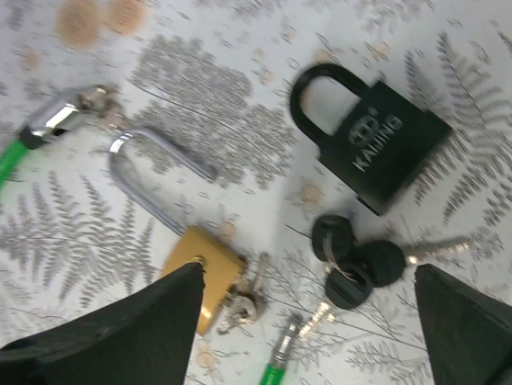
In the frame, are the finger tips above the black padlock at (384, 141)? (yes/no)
No
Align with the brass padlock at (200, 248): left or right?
left
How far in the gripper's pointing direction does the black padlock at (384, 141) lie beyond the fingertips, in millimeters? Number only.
77
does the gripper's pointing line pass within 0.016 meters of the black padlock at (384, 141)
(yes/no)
No
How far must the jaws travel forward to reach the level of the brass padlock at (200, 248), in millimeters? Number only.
65
